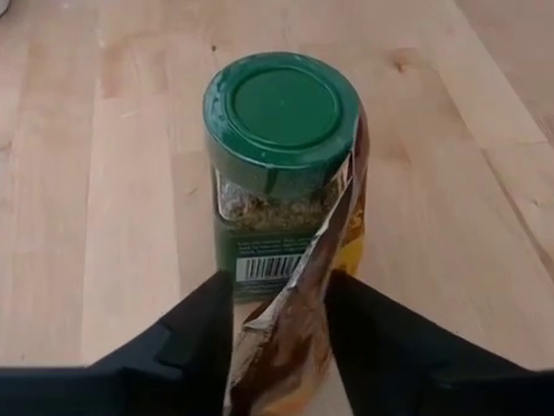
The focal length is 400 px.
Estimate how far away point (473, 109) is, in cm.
26.0
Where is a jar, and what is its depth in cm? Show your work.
Location: (280, 99)
Opposite edges: (212, 181), (345, 169)
Size in the image = sqrt((345 - 212)^2 + (181 - 169)^2) = 134 px
Actual size: about 3.7 cm
Distance from the camera = focal length * actual size / size in the image = 400 * 3.7 / 134 = 11.0 cm
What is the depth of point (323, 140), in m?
0.103
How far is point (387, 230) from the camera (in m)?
0.212
